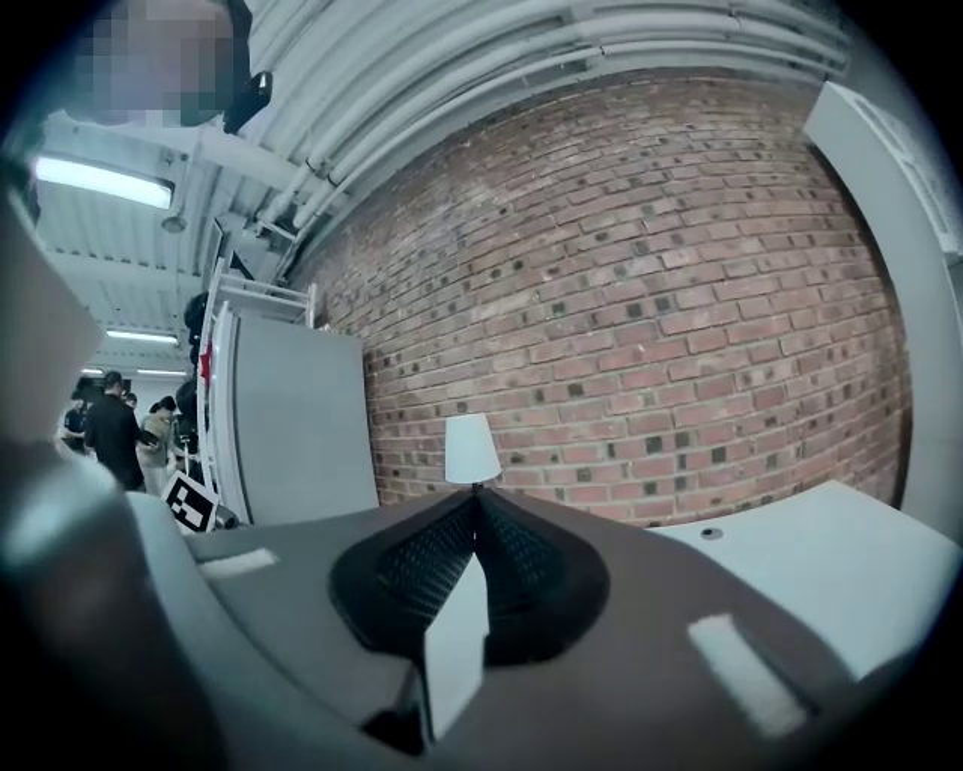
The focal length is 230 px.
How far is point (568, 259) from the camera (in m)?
0.601
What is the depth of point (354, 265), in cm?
111.3
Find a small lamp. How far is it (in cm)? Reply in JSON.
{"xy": [473, 464], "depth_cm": 56.8}
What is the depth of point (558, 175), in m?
0.601
